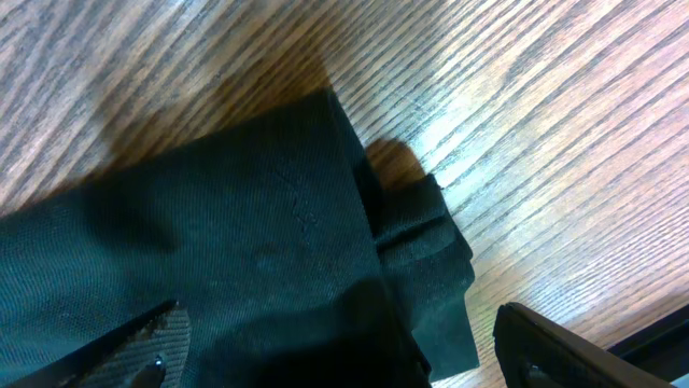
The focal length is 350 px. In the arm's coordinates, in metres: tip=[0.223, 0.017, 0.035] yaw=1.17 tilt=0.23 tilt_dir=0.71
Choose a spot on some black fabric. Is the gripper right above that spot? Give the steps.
Black fabric: pixel (250, 226)
Going straight down, the gripper lands at: (325, 255)
Gap right in the image ≈ -0.023 m
Gap up in the image ≈ 0.013 m
Image right, in the arm's axes = (cos(yaw), sin(yaw)) = (cos(1.17), sin(1.17)) = (0.390, 0.921)
Image up, in the arm's axes = (-sin(yaw), cos(yaw)) = (-0.921, 0.390)
Move = gap right × image right + gap up × image up = -0.023 × (0.390, 0.921) + 0.013 × (-0.921, 0.390) = (-0.021, -0.016) m
Goal = tip + move = (0.223, 0.017) + (-0.021, -0.016) = (0.202, 0.001) m
Distance to move = √((-0.021)² + (-0.016)²) = 0.026 m
Lined up (within 0.02 m)? 0.026 ≥ 0.02, so no
